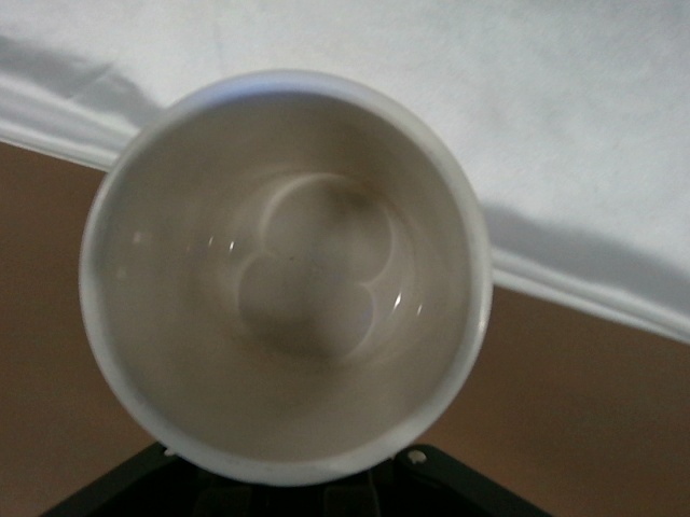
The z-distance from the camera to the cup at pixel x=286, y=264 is 175 mm.
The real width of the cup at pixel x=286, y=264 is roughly 91 mm.
